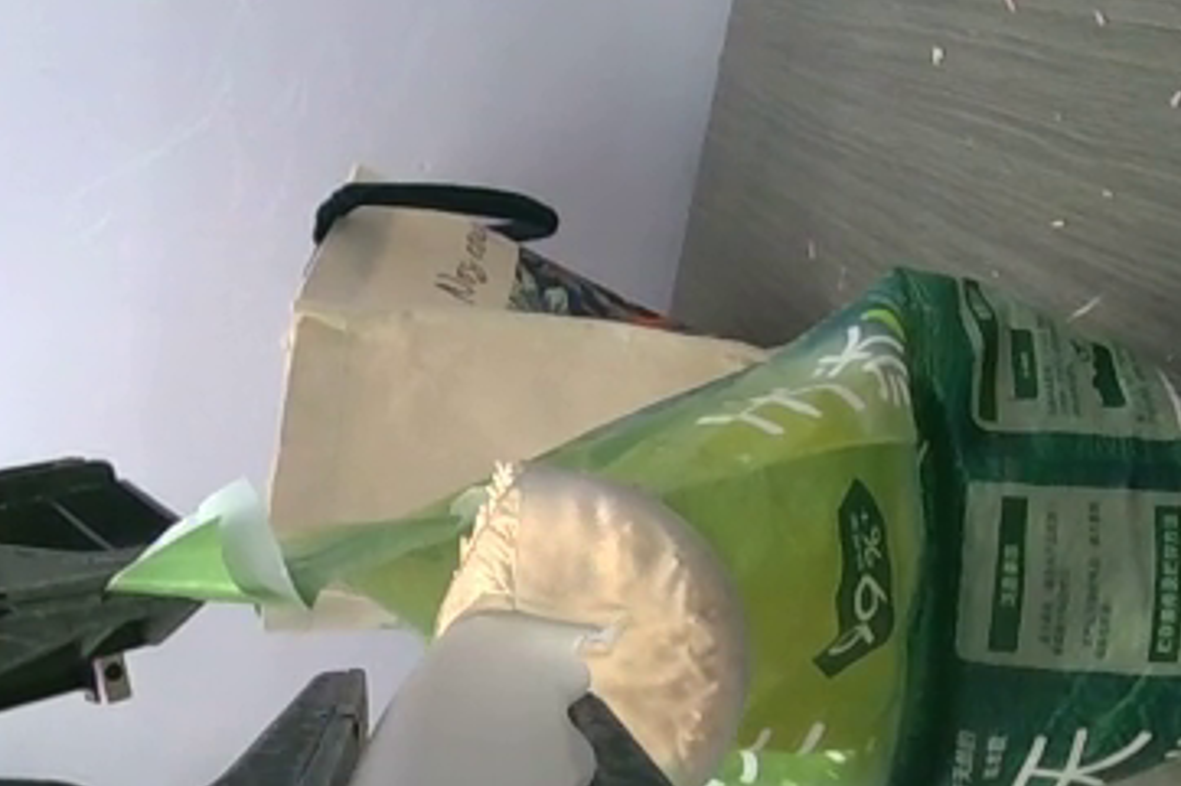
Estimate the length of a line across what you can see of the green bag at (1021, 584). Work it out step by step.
True size ≈ 14.0 cm
Opposite edges: (872, 293), (1121, 777)
Size in the image = √((1121 - 872)² + (777 - 293)²) = 544 px
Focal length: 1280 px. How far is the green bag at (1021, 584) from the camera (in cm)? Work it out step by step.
Depth = focal length × true size / size in the image = 1280 × 14.0 / 544 = 32.9 cm
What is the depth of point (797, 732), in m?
0.288
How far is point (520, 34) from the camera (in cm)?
83.6
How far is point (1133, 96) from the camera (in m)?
0.408
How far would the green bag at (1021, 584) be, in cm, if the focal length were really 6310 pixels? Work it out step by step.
Depth = focal length × true size / size in the image = 6310 × 14.0 / 544 = 162.4 cm
